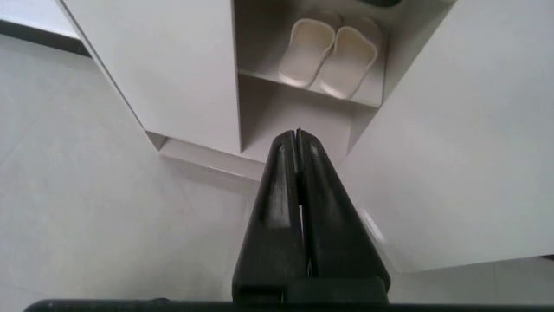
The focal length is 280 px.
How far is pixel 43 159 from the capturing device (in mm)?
812

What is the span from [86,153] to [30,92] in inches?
12.43

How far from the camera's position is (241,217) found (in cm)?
75.2

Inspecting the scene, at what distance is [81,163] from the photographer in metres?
0.810

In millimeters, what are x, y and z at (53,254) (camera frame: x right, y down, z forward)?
(-562, 250, 710)

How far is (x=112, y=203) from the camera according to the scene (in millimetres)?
756

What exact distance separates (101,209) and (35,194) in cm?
19.2

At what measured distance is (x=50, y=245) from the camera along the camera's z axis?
2.333ft

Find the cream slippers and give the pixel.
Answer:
(334, 48)

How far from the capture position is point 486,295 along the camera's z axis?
75.2 cm

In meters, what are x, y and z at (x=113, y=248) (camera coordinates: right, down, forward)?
(-0.413, 0.238, 0.720)

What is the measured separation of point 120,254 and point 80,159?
1.016 ft

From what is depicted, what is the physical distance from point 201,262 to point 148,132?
385mm

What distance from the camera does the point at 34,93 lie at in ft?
2.957

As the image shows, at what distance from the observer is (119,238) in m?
0.721
